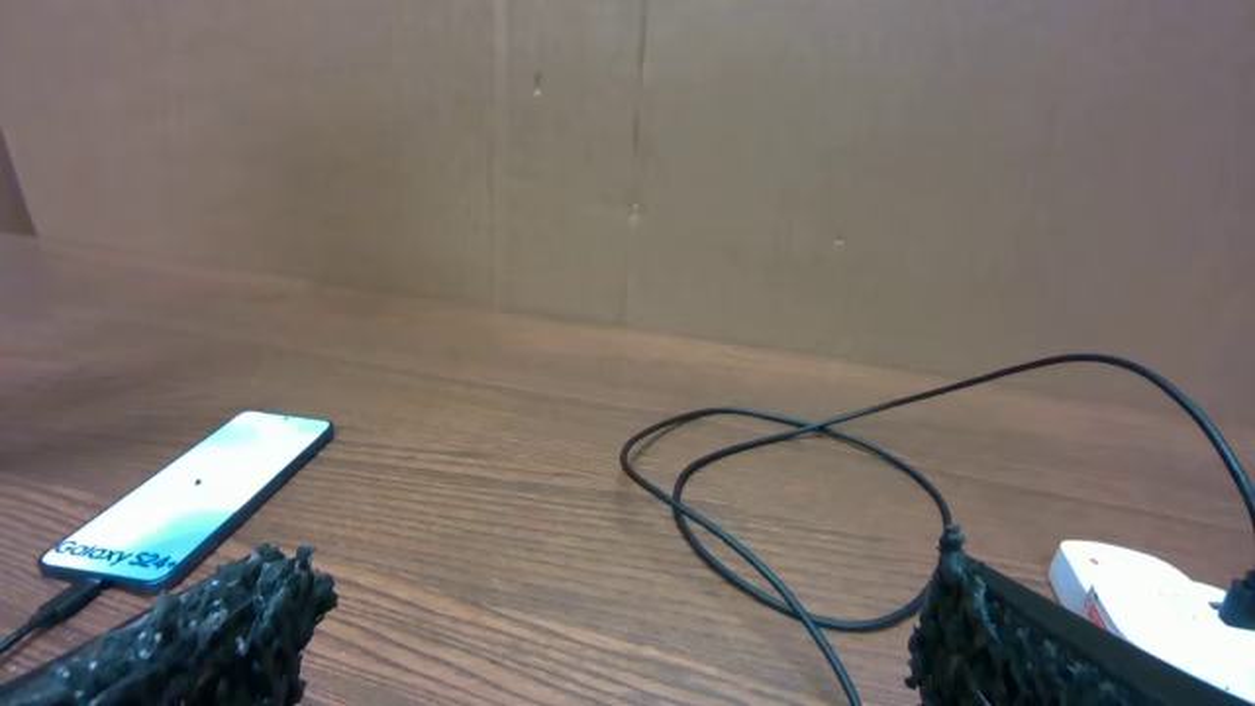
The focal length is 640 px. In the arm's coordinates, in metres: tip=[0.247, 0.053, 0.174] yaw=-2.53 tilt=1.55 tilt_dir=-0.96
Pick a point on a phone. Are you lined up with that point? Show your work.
Phone: pixel (150, 538)
Spot straight below the gripper: below the picture
Gap right in the picture ≈ -0.246 m
Gap up in the picture ≈ 0.192 m
Picture right, in the arm's axes = (cos(yaw), sin(yaw)) = (cos(-2.53), sin(-2.53)) = (-0.819, -0.574)
Picture up, in the arm's axes = (-sin(yaw), cos(yaw)) = (0.574, -0.819)
Move = gap right × picture right + gap up × picture up = -0.246 × (-0.819, -0.574) + 0.192 × (0.574, -0.819) = (0.312, -0.016) m
Target = tip + move = (0.247, 0.053) + (0.312, -0.016) = (0.559, 0.037) m
Distance to move = √(0.312² + (-0.016)²) = 0.312 m
Lined up (within 0.02 m)? 0.312 ≥ 0.02, so no
